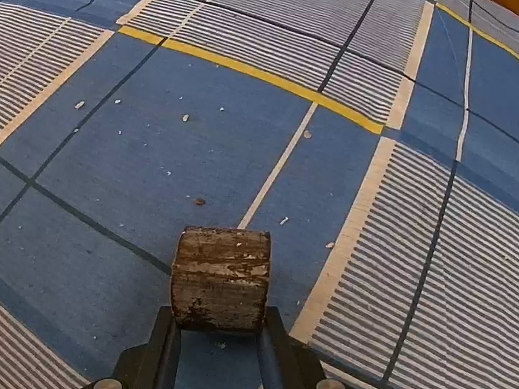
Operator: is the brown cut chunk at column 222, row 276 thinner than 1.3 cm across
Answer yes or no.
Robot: no
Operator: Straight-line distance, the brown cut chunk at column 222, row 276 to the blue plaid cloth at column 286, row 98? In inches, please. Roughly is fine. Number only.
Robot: 4
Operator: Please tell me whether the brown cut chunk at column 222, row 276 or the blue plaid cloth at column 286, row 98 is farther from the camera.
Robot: blue plaid cloth
